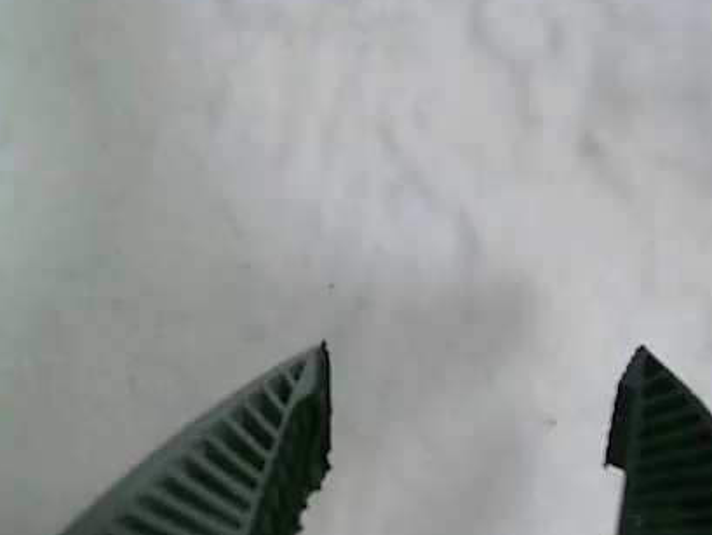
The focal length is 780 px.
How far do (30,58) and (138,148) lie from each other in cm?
3.5

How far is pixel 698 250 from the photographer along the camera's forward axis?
14.0 centimetres

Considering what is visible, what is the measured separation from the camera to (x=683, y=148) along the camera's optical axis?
5.56 inches

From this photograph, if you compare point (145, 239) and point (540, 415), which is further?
point (145, 239)

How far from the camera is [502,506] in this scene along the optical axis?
14.7cm

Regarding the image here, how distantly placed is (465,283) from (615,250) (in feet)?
0.093

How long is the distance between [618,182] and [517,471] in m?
0.057

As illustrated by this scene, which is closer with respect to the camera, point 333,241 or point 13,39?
point 333,241

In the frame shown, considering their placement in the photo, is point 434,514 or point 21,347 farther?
point 21,347

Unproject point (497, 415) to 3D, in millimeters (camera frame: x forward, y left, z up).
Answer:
(148, -26, -28)

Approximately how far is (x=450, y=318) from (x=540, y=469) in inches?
1.26

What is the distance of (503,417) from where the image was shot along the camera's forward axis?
14.7 centimetres

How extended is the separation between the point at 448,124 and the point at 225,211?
0.049 meters

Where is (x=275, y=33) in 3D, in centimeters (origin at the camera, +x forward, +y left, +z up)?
(16.2, 1.7, 4.8)

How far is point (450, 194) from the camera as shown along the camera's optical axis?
15.1 cm

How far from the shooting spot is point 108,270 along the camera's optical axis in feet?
0.555

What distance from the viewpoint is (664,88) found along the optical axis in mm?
142

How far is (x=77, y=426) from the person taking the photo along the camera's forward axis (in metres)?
0.169

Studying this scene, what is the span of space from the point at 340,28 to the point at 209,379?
7.6cm

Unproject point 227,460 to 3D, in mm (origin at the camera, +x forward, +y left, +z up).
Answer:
(100, 16, -24)

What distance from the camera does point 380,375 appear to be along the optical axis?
0.154 metres
